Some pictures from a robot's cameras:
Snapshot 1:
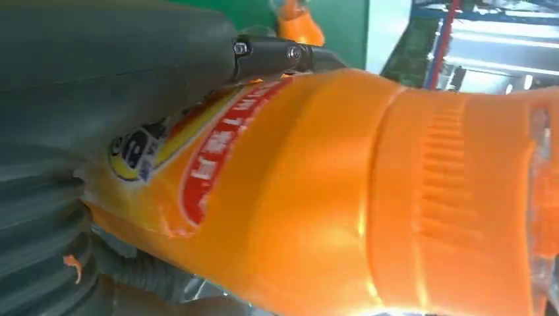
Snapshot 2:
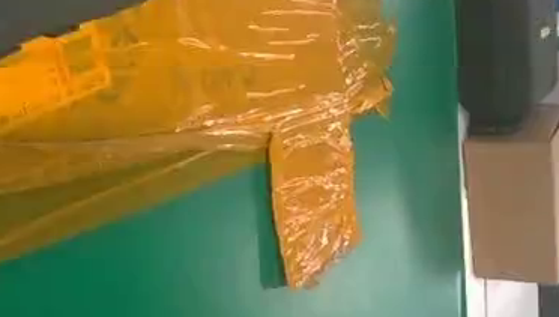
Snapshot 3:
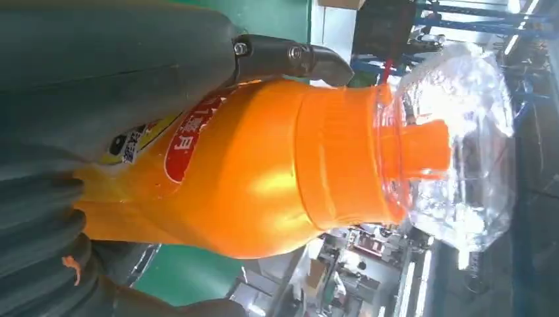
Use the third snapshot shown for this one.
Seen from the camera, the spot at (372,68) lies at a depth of 250 cm.
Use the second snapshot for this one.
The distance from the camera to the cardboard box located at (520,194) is 83 cm.
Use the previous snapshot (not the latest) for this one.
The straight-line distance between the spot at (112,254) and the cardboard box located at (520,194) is 64 cm.
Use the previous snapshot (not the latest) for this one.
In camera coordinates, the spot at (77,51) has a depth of 31 cm.
